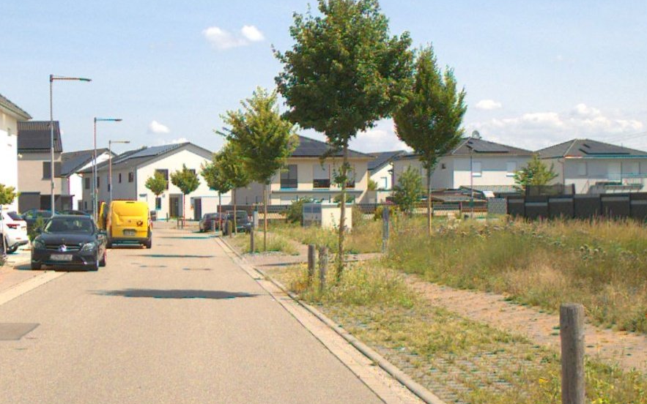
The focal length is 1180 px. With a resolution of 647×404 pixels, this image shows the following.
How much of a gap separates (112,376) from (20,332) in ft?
14.1

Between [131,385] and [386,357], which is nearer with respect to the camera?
[131,385]

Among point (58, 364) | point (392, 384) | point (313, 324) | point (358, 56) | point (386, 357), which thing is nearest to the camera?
point (392, 384)

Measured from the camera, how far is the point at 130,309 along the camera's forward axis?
18.8m

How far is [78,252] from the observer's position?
3097cm

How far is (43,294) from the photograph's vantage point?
21779 millimetres

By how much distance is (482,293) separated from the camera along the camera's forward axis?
2110cm

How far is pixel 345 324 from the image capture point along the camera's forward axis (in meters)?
16.4

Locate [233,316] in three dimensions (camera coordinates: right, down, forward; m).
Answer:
(-1.36, 1.65, 17.80)

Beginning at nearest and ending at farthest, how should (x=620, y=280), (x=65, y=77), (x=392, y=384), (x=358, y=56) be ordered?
1. (x=392, y=384)
2. (x=620, y=280)
3. (x=358, y=56)
4. (x=65, y=77)

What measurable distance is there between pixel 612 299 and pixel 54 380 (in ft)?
27.1

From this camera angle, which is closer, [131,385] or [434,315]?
[131,385]

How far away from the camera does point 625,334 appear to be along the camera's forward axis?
46.4 feet

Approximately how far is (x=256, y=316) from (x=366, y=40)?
6.32 meters

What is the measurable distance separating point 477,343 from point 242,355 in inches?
107

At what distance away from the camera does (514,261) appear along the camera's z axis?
75.8 feet

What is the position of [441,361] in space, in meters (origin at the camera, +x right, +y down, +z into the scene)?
(1.18, 1.53, 12.12)

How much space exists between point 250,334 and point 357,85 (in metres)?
8.09

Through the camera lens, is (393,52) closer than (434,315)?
No

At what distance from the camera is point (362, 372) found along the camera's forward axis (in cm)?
1170

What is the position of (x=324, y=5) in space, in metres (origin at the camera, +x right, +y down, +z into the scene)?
(0.02, -3.63, 23.11)

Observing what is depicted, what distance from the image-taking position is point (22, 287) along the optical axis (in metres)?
24.0

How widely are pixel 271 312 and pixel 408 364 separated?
6689mm
